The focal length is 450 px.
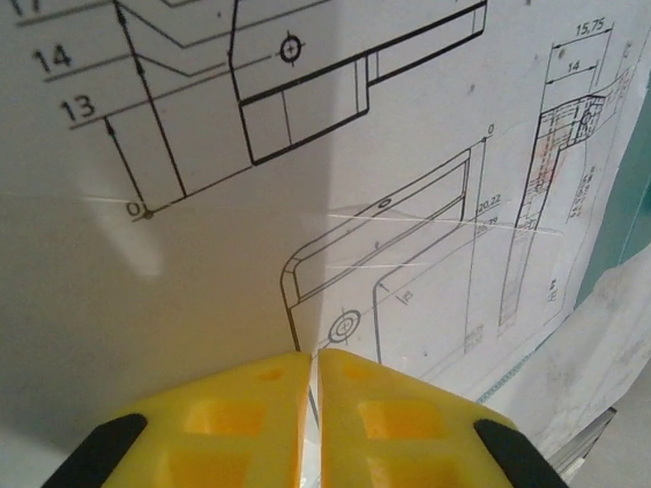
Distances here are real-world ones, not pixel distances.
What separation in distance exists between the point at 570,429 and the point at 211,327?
41.6cm

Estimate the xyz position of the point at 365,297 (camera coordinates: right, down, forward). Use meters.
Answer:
(0.008, 0.011, 0.093)

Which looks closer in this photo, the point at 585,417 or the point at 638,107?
the point at 638,107

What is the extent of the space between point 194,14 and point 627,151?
0.492 feet

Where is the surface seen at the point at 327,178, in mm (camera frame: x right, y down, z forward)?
(0, -10, 70)

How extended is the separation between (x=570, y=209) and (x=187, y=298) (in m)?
0.123

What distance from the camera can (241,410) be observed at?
7.1cm

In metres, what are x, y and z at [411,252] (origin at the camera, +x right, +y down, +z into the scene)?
(0.018, 0.002, 0.096)

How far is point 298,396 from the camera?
72mm

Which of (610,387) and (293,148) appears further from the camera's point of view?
(610,387)

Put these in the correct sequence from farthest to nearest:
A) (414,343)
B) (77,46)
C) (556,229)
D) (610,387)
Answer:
(610,387)
(556,229)
(414,343)
(77,46)

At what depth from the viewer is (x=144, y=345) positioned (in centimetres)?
6.4

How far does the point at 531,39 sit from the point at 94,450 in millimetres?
98

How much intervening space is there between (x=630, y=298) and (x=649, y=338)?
0.632 ft

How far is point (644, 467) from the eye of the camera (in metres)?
0.555

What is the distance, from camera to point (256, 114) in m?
0.057

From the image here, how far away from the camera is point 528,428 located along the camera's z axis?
272mm

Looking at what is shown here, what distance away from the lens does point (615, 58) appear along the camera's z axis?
0.110 metres

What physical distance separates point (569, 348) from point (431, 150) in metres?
0.198

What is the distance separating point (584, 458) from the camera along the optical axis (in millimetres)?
595

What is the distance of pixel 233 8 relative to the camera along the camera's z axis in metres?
0.048

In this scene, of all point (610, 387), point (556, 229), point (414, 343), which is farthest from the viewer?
point (610, 387)

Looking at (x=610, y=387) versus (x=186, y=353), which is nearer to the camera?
(x=186, y=353)
